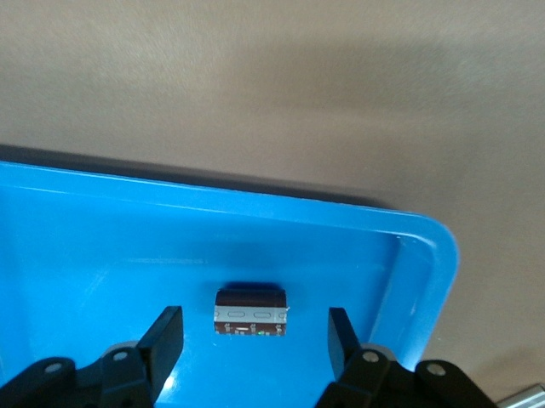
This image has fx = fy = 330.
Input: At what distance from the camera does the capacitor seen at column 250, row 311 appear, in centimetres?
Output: It's about 20.2 cm away.
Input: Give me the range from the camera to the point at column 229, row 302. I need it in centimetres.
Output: It's about 20.5 cm away.
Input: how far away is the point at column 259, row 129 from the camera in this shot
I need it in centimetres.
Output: It's about 19.1 cm away.
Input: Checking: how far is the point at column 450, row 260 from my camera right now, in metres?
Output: Depth: 0.190 m.
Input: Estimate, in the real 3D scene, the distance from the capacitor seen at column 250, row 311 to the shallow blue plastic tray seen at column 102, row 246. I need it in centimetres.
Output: roughly 10.9 cm
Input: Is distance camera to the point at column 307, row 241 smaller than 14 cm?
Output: No
